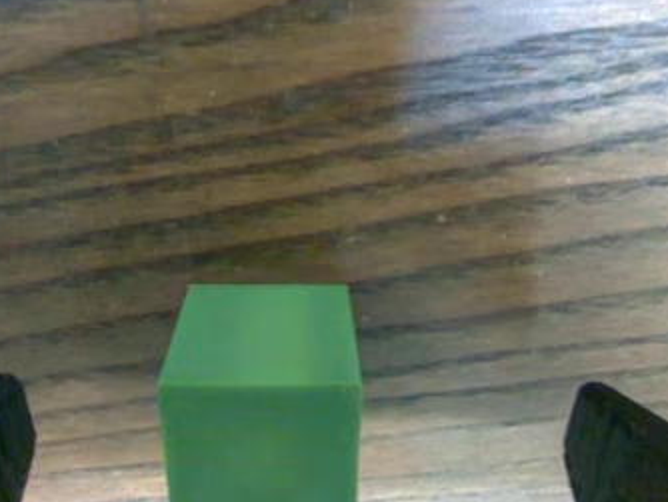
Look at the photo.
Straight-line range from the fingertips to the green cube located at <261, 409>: 0.020 m.
